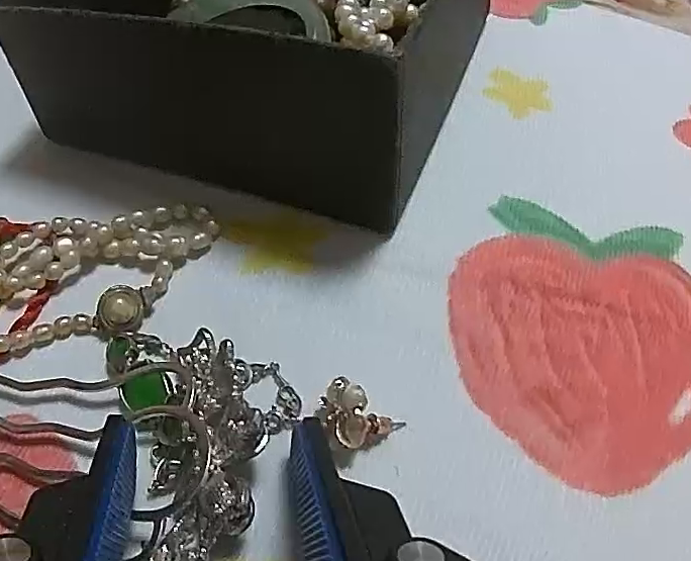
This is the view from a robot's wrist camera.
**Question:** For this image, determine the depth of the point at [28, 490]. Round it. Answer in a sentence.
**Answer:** The point at [28, 490] has a depth from the camera of 12 centimetres.

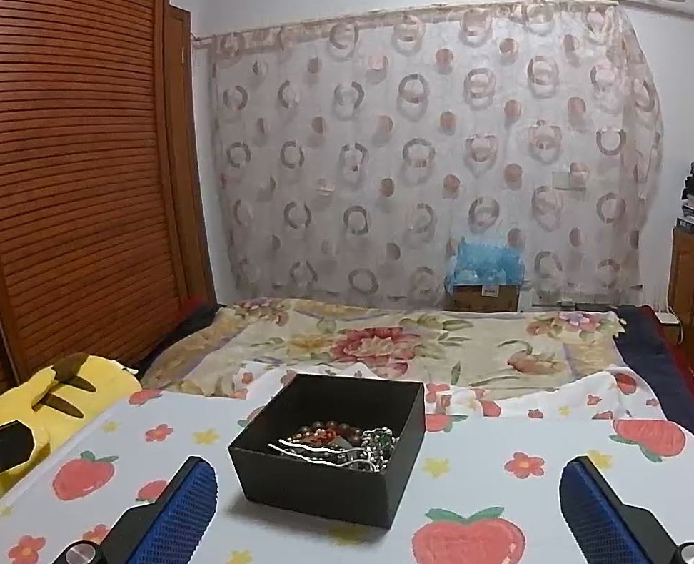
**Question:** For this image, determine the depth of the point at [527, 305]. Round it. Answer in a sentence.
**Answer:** The point at [527, 305] has a depth from the camera of 209 centimetres.

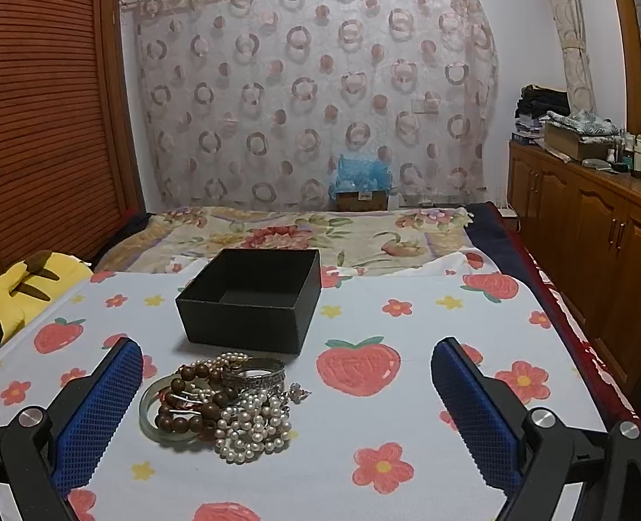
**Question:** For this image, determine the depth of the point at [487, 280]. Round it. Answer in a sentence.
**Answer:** The point at [487, 280] has a depth from the camera of 44 centimetres.

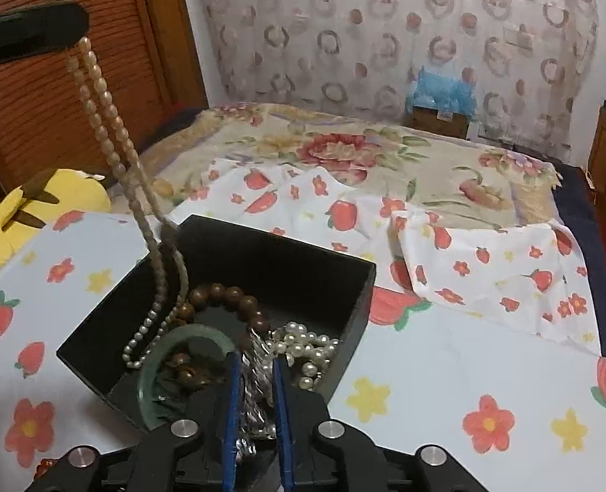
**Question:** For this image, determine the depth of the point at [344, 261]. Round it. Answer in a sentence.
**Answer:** The point at [344, 261] has a depth from the camera of 17 centimetres.

